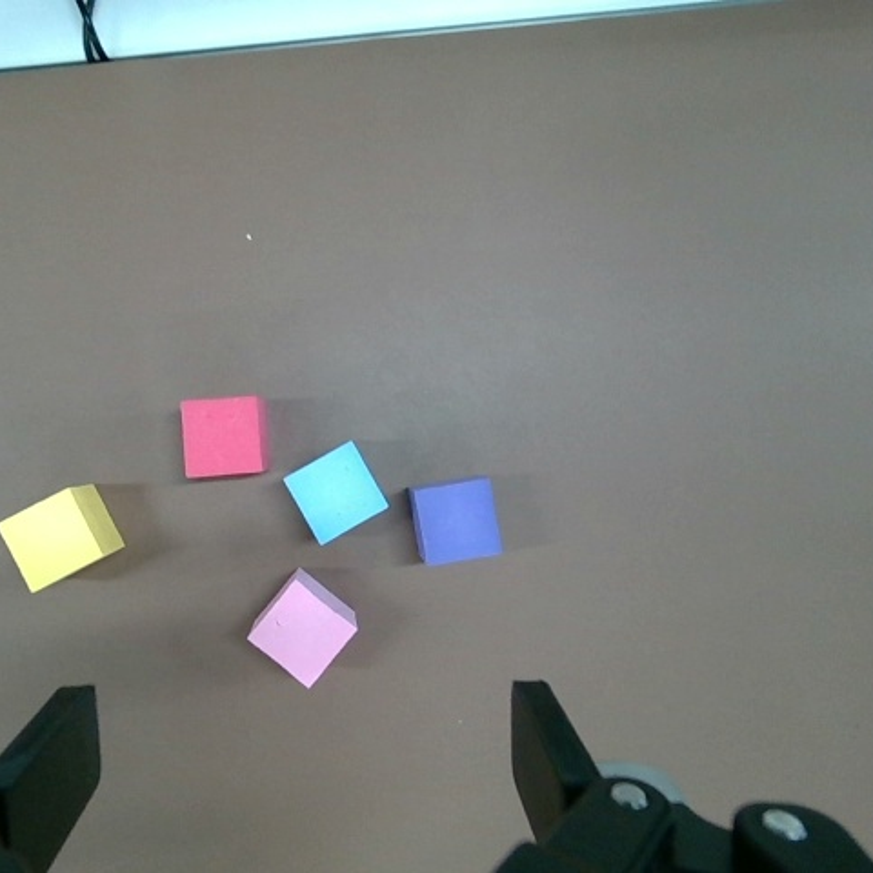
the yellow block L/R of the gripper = left
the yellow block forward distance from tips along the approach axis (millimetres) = 371
